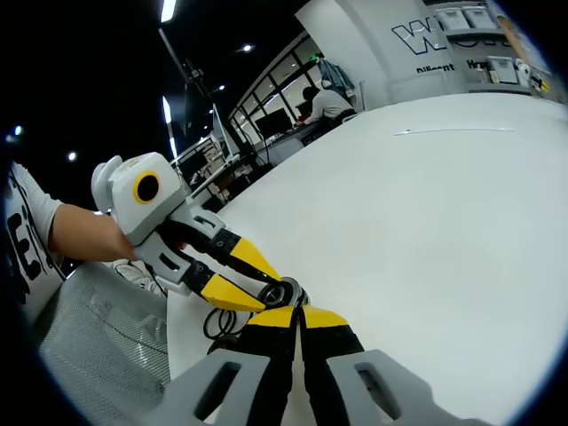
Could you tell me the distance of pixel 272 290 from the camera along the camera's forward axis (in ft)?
0.473

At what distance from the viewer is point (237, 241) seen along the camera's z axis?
15.6cm

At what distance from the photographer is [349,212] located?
0.217 m

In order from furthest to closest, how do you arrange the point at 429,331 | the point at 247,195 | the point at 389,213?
the point at 247,195, the point at 389,213, the point at 429,331

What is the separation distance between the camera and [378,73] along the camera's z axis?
148.6 centimetres

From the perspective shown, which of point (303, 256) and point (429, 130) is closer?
point (303, 256)

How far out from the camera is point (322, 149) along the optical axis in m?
0.566

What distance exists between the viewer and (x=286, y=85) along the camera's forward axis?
3.289 meters

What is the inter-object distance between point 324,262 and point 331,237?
0.036m

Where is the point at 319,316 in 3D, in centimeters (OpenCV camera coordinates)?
(1.4, 5.2, 8.8)

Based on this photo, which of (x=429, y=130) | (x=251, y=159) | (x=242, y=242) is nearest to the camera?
(x=242, y=242)

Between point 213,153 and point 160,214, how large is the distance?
459.0cm

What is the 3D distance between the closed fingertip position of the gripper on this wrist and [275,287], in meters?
0.027

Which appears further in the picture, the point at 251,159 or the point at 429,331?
the point at 251,159

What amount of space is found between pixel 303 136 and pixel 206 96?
1537 millimetres

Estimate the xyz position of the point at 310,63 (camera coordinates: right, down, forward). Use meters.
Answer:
(0.332, -2.884, 2.614)

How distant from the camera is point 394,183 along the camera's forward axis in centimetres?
21.4

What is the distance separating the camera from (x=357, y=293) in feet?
0.410

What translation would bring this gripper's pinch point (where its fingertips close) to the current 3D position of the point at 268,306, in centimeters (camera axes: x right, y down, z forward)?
(-2.2, 0.6, 0.6)

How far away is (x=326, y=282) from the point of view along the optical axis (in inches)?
5.91

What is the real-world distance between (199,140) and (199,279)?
5190mm

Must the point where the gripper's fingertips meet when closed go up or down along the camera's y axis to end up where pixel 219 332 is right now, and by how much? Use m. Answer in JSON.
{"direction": "down", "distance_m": 0.056}

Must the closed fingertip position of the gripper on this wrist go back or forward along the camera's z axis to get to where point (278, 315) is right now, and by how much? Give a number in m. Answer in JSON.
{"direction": "back", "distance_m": 0.035}

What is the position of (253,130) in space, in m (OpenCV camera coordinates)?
(-0.959, -2.141, 4.202)

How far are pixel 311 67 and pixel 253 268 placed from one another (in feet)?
12.559

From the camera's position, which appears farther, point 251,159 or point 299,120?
point 299,120

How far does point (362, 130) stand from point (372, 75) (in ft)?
5.980
